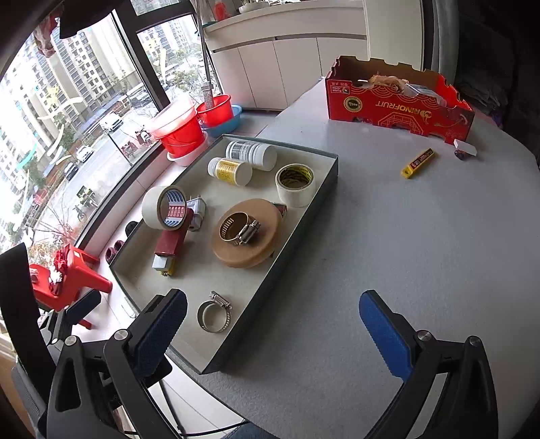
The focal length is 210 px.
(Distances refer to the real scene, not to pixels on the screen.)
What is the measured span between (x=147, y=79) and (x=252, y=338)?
161.3 centimetres

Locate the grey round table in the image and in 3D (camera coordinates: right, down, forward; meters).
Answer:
[388, 243], at (0.130, 0.014, 0.208)

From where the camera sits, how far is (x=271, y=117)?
1.419m

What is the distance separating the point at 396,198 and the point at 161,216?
0.287 metres

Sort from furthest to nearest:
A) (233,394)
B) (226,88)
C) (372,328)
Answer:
(226,88), (233,394), (372,328)

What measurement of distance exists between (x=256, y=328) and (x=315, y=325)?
0.190 feet

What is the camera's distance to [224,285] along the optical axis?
218mm

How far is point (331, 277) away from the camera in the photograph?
20.5 centimetres

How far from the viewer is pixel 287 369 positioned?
16.4 centimetres

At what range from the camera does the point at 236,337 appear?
173mm

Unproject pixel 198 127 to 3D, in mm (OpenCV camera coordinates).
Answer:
(-491, -684, 1192)

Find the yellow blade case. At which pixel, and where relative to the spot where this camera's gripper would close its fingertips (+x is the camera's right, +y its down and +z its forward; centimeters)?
(417, 163), offset (21.9, -13.9, 11.8)

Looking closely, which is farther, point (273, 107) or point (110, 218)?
point (273, 107)

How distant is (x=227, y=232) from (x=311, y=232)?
0.310 ft

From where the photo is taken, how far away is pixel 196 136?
1.202m

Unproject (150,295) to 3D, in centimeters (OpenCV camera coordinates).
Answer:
(-16.0, 8.5, 22.9)

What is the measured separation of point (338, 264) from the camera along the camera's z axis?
210 millimetres

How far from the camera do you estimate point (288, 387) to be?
154mm

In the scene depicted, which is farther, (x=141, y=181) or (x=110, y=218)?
(x=141, y=181)
